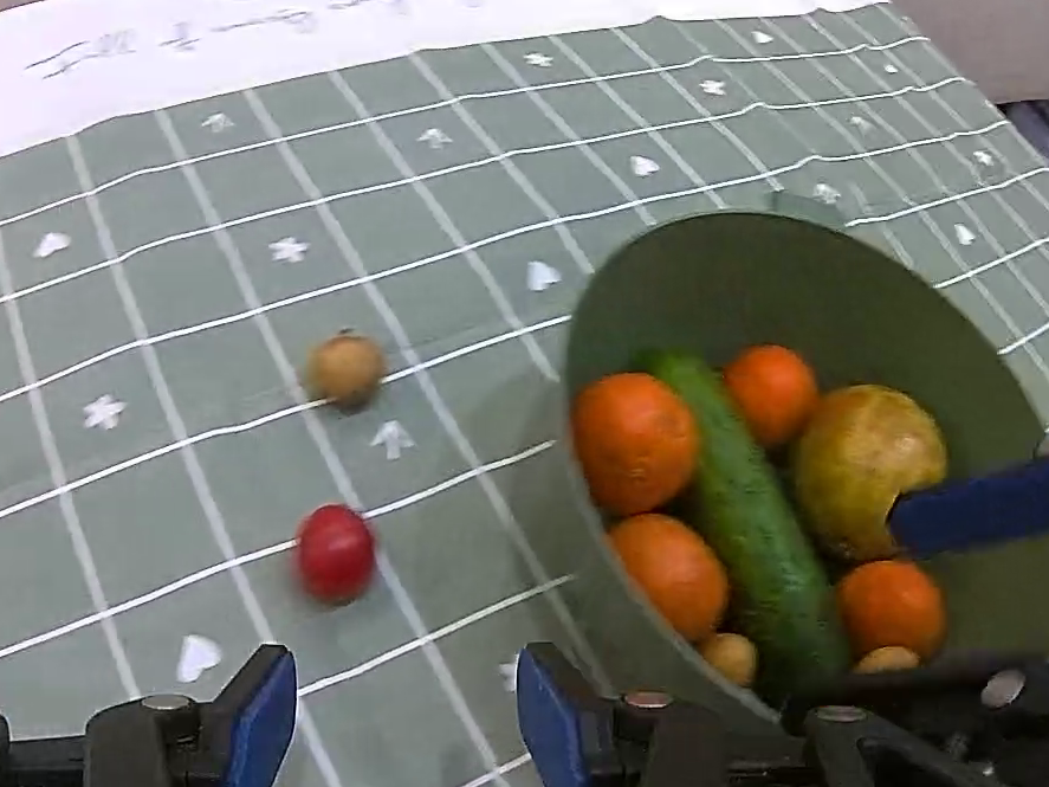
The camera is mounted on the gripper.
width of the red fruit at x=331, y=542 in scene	0.025 meters
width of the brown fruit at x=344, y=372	0.027 meters
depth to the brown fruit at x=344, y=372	0.309 meters
